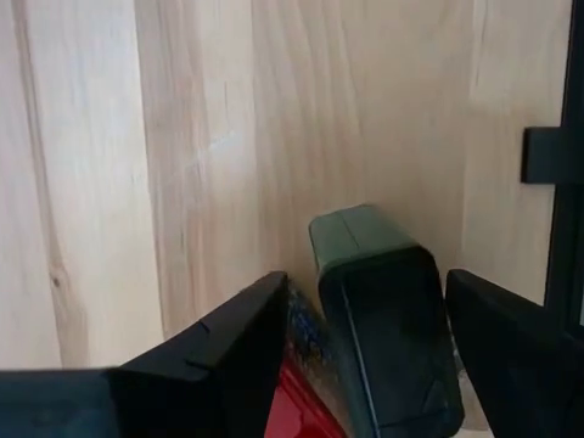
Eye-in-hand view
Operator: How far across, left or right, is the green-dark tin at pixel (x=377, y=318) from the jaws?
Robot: I need to move sideways to line up with the green-dark tin at pixel (x=377, y=318), and the move is 0.3 centimeters right.
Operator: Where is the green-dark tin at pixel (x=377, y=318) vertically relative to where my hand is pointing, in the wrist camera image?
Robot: Aligning the fingers with the green-dark tin at pixel (x=377, y=318), as seen in the wrist camera, takes a vertical move of 0.1 centimeters down.
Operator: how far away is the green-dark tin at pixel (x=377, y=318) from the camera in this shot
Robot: Along the camera's viewing axis, the green-dark tin at pixel (x=377, y=318) is 9.9 centimeters out.
